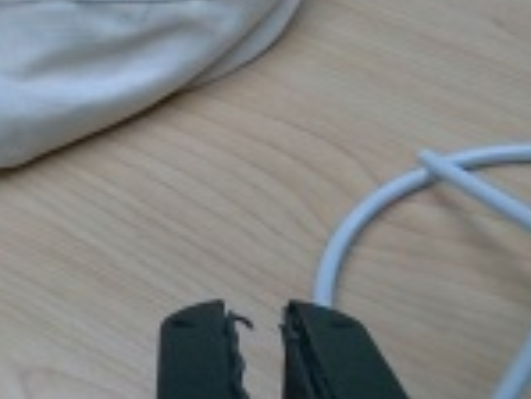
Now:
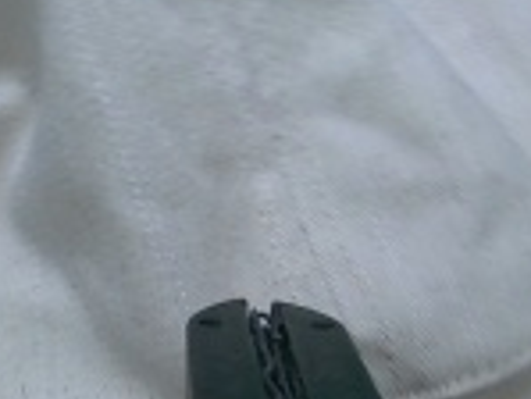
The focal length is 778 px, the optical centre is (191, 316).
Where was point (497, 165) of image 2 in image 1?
[127, 63]
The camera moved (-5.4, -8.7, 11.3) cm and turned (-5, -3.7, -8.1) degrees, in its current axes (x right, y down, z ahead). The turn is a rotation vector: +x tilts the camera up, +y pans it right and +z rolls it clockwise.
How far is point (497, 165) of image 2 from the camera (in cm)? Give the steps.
Same point in image 1: (127, 63)
Lens distortion: small
Without the rotation = (127, 63) rotated by (5, 3.7, 8.1) degrees = (218, -17)
Parallax in x = 218 - 497 = -279 px
Pixels from centre = 218 - 191 = 27 px
Depth = (focal length · move right - pixels from centre · move ahead) / parallax = (778 · (-5.4) - 27 · 11.3) / (-279) = (-4201.2 - 305.1) / (-279) = -4506.3 / (-279) = 16.2 cm
